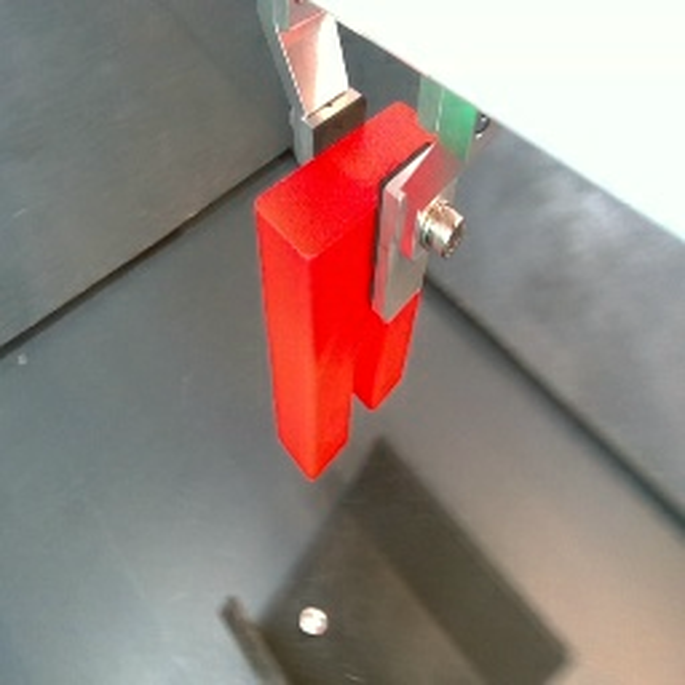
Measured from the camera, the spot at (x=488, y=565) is 20.8 cm away.
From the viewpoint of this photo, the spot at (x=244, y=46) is 35.0 cm away.
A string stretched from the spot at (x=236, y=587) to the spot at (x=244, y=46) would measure 31.3 cm.
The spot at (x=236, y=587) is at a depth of 22.8 cm.
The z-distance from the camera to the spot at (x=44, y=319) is 28.5 cm.
